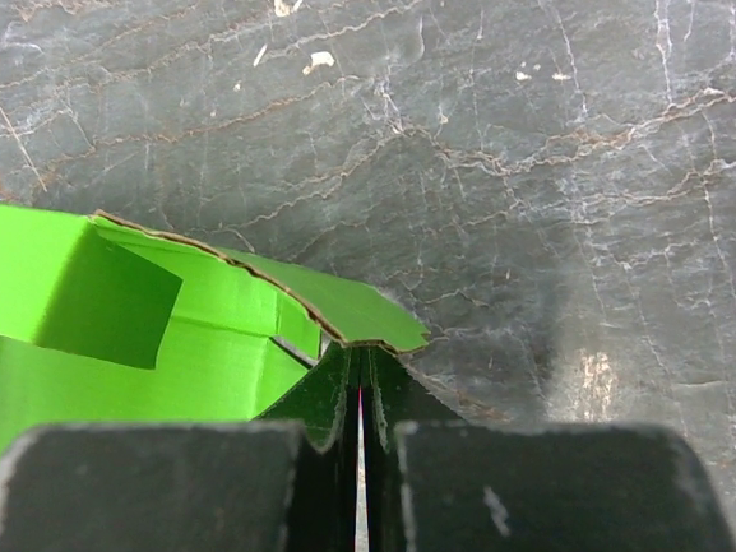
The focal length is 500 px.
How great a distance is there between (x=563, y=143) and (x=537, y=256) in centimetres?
3.3

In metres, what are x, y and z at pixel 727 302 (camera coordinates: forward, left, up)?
(0.127, -0.093, -0.007)

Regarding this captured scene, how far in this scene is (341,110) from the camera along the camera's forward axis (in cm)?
16.0

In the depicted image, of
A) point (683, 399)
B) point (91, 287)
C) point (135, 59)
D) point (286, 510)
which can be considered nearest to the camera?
point (286, 510)

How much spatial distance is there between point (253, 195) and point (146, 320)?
73 millimetres

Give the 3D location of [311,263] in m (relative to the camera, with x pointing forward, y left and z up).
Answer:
(0.161, 0.018, 0.004)

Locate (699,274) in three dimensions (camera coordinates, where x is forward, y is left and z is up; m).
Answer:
(0.129, -0.087, 0.000)

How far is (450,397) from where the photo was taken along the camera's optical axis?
0.146 meters

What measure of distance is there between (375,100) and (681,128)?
87mm

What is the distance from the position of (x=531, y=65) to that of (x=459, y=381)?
0.309 feet

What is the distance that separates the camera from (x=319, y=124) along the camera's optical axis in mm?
162

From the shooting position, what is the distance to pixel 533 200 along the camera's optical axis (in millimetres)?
142

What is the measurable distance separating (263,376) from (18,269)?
9.2 cm

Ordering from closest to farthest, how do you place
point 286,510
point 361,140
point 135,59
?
point 286,510, point 361,140, point 135,59

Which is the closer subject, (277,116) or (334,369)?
(334,369)

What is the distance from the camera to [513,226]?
0.143 metres

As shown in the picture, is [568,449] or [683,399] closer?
[568,449]

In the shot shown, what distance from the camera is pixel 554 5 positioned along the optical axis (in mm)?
143

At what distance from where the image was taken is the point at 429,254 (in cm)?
15.0

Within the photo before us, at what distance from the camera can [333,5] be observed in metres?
0.162

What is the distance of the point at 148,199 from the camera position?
0.591 feet

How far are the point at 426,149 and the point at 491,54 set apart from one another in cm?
3.4

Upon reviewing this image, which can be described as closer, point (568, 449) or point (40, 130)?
point (568, 449)
